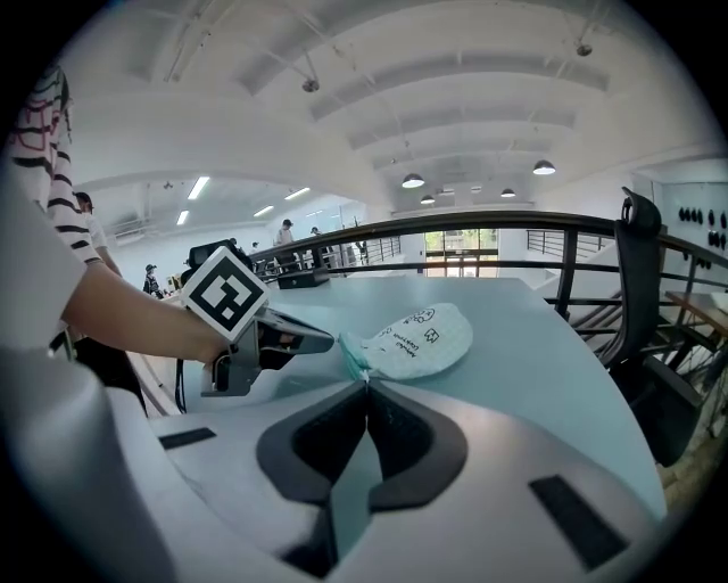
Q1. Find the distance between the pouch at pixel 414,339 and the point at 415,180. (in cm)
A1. 439.2 cm

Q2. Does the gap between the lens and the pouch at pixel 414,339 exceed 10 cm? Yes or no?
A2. yes

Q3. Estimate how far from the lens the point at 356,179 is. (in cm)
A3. 464.0 cm

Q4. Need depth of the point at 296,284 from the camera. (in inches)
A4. 34.1 in

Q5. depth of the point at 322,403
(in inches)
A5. 2.9 in

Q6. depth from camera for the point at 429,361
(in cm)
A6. 19.9 cm

